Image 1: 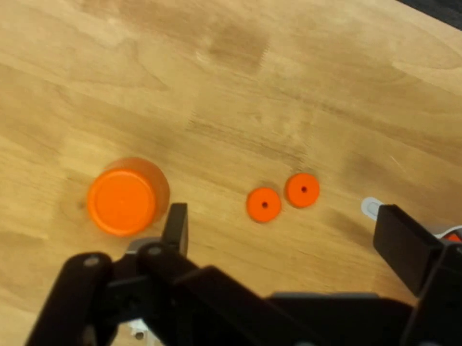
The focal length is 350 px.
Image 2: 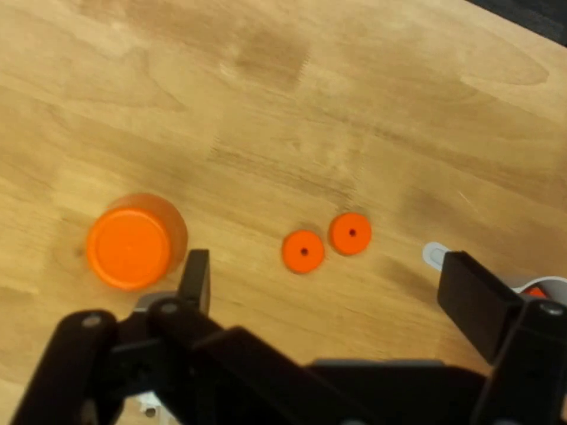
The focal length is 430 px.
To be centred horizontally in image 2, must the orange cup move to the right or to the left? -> Right.
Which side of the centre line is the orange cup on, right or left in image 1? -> Left.
